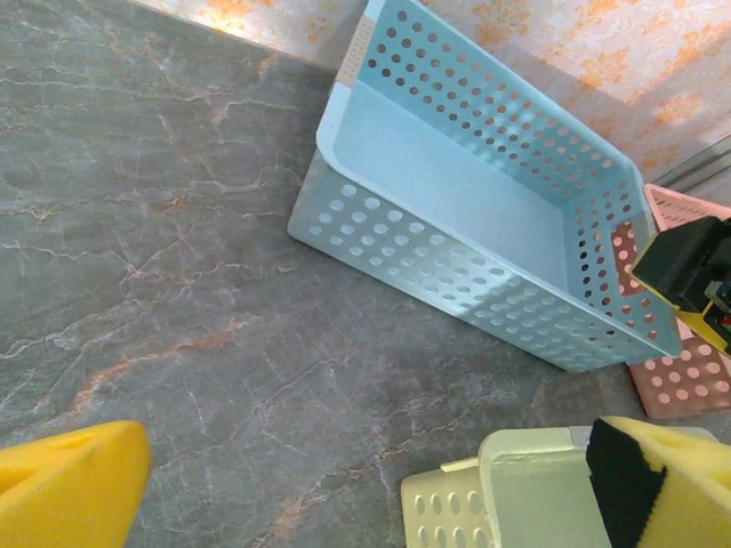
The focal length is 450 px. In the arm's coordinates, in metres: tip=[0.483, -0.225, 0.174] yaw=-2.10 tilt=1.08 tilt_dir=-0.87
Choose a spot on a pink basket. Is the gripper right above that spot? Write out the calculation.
Pink basket: at (687, 385)
Going straight down, the gripper lands at: (197, 494)
Offset right in the image ≈ 0.370 m
Offset up in the image ≈ 0.091 m
Image right, in the arm's axes = (cos(yaw), sin(yaw)) = (cos(-2.10), sin(-2.10)) = (-0.505, -0.863)
Image up, in the arm's axes = (-sin(yaw), cos(yaw)) = (0.863, -0.505)
Move = offset right * image right + offset up * image up = 0.370 * (-0.505, -0.863) + 0.091 * (0.863, -0.505) = (-0.108, -0.365) m
Goal = tip + move = (0.483, -0.225) + (-0.108, -0.365) = (0.375, -0.590) m
Length of the move = sqrt((-0.108)^2 + (-0.365)^2) = 0.381 m
Lined up (within 0.02 m)? 0.381 >= 0.02, so no
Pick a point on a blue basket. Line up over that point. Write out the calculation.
Blue basket: at (455, 185)
Going straight down, the gripper lands at: (197, 494)
Offset right in the image ≈ 0.179 m
Offset up in the image ≈ 0.259 m
Image right, in the arm's axes = (cos(yaw), sin(yaw)) = (cos(-2.10), sin(-2.10)) = (-0.505, -0.863)
Image up, in the arm's axes = (-sin(yaw), cos(yaw)) = (0.863, -0.505)
Move = offset right * image right + offset up * image up = 0.179 * (-0.505, -0.863) + 0.259 * (0.863, -0.505) = (0.133, -0.285) m
Goal = tip + move = (0.483, -0.225) + (0.133, -0.285) = (0.616, -0.510) m
Length of the move = sqrt(0.133^2 + (-0.285)^2) = 0.315 m
Lined up already (within 0.02 m)? 0.315 >= 0.02, so no
